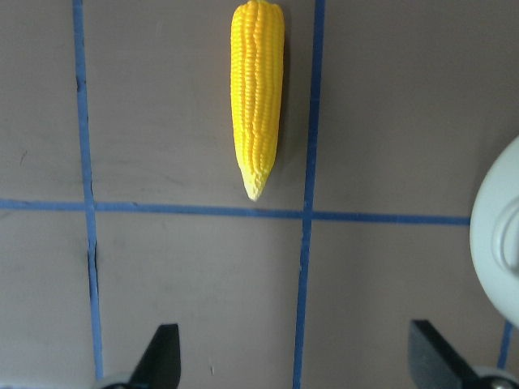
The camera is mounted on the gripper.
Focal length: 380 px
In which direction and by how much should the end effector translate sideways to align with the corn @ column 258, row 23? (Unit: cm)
1.5 cm to the left.
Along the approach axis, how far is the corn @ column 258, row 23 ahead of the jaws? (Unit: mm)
181 mm more.
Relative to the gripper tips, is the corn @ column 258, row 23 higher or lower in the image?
The corn @ column 258, row 23 is higher in the image.
